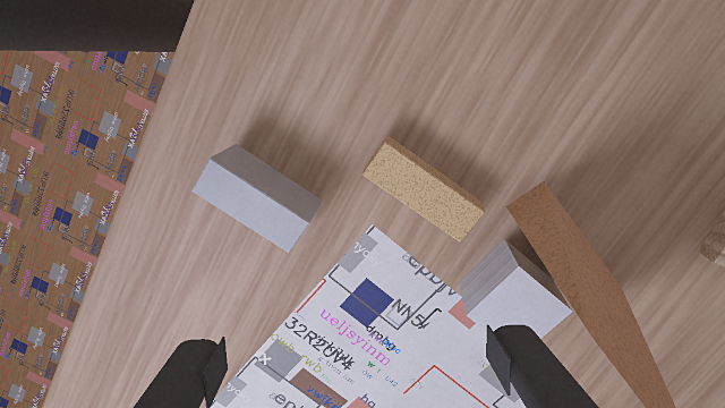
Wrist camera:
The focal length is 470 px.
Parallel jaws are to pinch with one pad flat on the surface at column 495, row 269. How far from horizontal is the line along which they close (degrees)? 0°
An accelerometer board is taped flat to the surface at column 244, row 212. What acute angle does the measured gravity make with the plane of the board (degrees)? 90°
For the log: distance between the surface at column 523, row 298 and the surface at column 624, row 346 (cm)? 8.3 cm
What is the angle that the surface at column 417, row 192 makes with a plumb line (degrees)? 90°
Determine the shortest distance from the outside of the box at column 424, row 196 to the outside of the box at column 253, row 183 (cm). 4.2 cm
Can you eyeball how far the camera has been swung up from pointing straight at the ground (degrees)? 18°
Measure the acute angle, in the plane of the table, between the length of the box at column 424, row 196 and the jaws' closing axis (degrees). 36°
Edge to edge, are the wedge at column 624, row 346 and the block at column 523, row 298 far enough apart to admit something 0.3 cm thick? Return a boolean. true
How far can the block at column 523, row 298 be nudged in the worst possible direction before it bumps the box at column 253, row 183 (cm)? 12.3 cm
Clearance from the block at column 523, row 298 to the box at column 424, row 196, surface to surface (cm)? 3.2 cm
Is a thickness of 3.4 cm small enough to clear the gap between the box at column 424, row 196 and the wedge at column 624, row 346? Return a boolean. false
